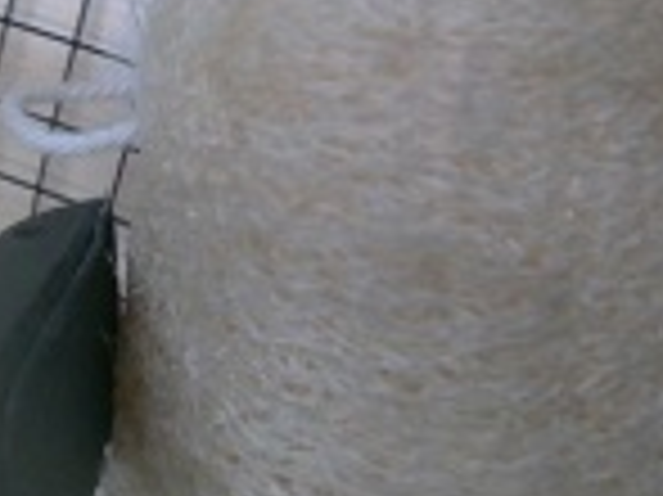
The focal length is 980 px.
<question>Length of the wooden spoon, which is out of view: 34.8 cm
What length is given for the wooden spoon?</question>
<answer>34.8 cm</answer>
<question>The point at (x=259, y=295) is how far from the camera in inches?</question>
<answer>2.9</answer>
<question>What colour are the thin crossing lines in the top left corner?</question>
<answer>Black or very dark</answer>
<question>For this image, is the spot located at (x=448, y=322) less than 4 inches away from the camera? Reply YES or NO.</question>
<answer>YES.</answer>
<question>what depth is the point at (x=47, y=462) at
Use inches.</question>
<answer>3.1</answer>
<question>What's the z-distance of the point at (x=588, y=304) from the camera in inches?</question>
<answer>2.8</answer>
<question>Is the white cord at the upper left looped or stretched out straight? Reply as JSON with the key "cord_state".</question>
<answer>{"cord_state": "looped"}</answer>
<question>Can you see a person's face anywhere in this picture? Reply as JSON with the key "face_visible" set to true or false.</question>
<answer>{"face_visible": false}</answer>
